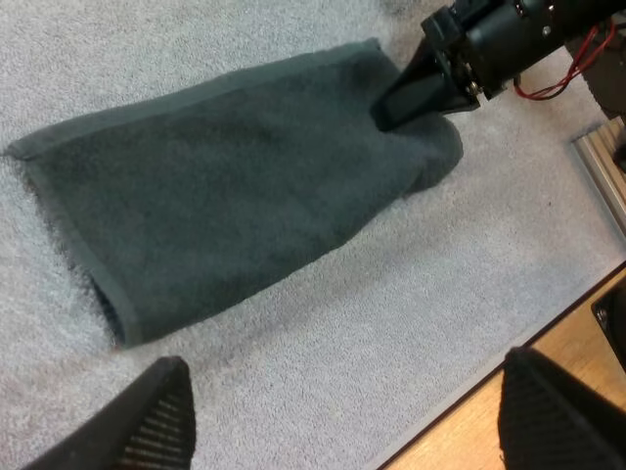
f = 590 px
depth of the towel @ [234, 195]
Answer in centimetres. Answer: 38.7 cm
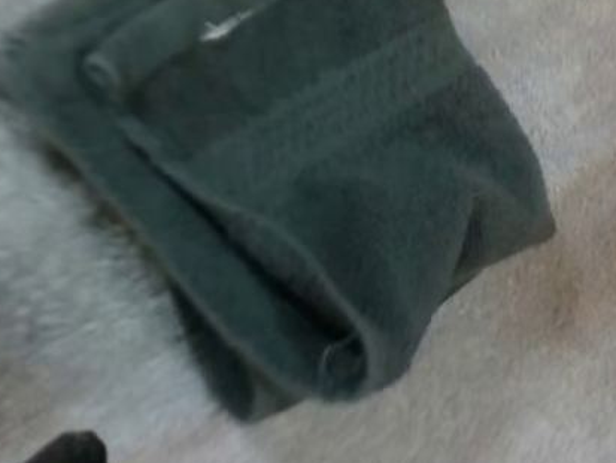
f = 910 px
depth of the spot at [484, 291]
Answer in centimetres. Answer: 34.7 cm
